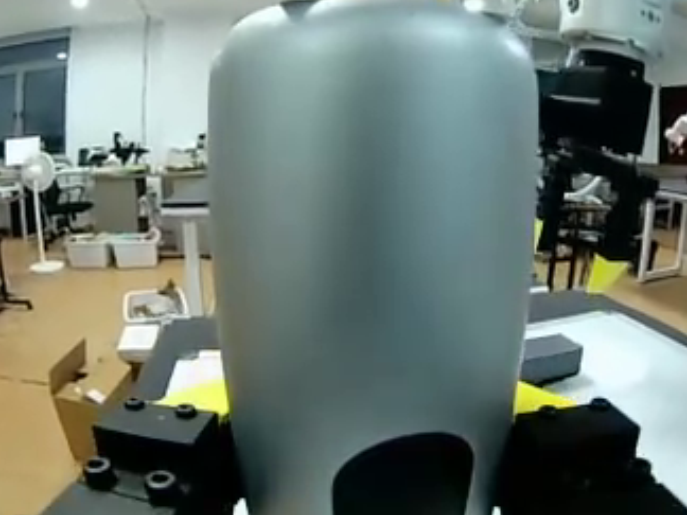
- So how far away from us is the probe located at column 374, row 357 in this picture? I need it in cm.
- The probe located at column 374, row 357 sits about 6.5 centimeters away.
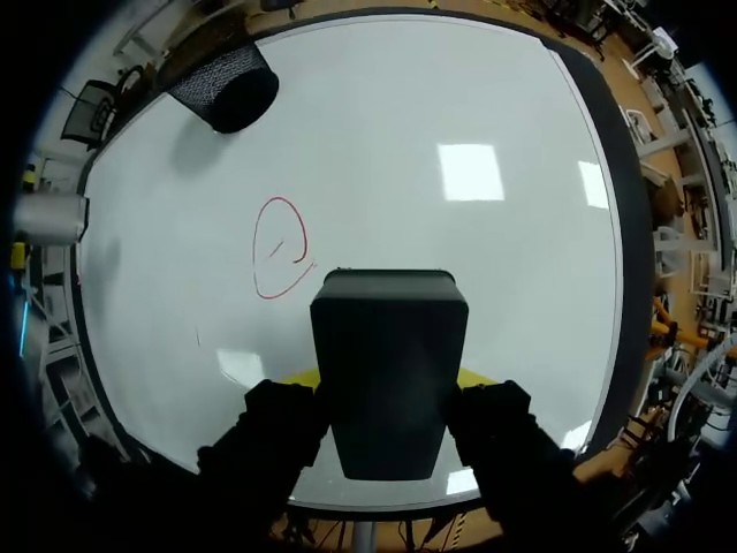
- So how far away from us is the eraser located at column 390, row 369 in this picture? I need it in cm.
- The eraser located at column 390, row 369 sits about 7.9 centimeters away.
